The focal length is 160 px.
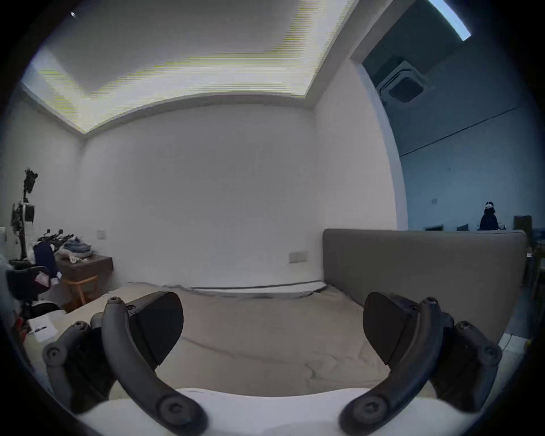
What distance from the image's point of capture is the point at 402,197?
70.0 cm

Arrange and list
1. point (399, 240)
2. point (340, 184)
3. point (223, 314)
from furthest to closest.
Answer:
1. point (340, 184)
2. point (223, 314)
3. point (399, 240)

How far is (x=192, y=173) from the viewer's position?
4.362 feet

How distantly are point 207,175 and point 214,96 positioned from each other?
2.758 feet

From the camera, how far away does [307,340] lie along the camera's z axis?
61.9 centimetres

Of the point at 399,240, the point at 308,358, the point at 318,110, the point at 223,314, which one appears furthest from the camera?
the point at 318,110

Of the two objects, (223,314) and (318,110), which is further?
(318,110)

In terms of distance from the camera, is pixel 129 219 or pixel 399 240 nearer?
pixel 399 240

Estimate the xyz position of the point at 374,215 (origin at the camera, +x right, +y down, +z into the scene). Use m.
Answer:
(0.620, -0.021, 0.861)

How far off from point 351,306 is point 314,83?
187.9 centimetres

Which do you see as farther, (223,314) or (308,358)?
(223,314)

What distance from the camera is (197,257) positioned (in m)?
1.32

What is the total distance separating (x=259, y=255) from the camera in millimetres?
1400

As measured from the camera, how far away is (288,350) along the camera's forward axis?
0.56 meters

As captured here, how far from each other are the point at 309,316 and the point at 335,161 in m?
1.18

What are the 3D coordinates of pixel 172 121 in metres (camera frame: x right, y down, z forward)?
(-1.055, -1.028, 1.296)

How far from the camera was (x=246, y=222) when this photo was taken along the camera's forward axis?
1.39 m

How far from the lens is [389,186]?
2.373 feet

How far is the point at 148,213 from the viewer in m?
1.25

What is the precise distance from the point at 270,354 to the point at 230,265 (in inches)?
36.01

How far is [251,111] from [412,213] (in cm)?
424.4

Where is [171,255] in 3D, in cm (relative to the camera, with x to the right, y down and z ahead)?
(-93.6, 34.5, 127.9)

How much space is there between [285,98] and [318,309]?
1.91m
